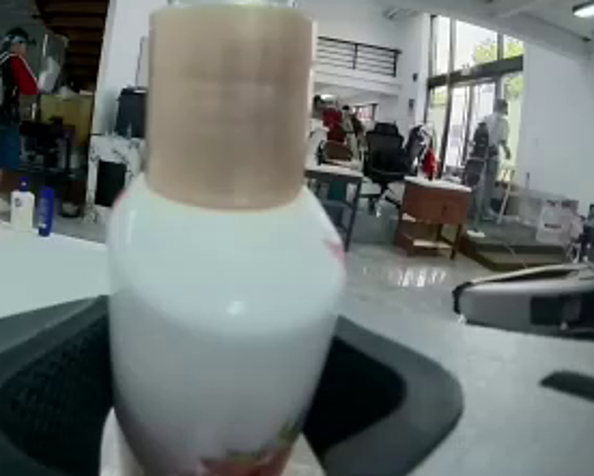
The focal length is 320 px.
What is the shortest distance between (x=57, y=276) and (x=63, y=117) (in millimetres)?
2892

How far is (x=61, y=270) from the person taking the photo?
82.8 centimetres

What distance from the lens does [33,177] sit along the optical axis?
275.2 centimetres

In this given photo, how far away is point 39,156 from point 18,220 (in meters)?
2.643

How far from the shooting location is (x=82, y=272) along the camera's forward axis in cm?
86.2

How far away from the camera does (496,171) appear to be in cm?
462.5

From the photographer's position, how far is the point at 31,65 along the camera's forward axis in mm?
2547

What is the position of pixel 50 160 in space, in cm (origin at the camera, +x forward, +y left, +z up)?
(292.1, 276.6, 75.3)

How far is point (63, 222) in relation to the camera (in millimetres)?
2393

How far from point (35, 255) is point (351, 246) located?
3.142 meters

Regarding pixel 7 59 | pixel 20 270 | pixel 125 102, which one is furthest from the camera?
pixel 125 102

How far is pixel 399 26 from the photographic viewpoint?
6901mm

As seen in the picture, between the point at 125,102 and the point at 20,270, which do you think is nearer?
the point at 20,270

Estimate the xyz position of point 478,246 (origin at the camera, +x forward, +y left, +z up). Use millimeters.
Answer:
(3908, -2134, -177)

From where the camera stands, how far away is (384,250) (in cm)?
371.5

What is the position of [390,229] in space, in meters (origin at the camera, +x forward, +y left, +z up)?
(3.963, -1.089, 0.078)

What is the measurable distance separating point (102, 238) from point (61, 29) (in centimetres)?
364.2

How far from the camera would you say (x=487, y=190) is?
4.679 m

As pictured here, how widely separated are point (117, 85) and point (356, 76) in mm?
5644

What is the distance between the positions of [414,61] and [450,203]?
17.815 feet

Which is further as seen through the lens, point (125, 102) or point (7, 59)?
point (125, 102)

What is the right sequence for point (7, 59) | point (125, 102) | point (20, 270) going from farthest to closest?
point (125, 102)
point (7, 59)
point (20, 270)
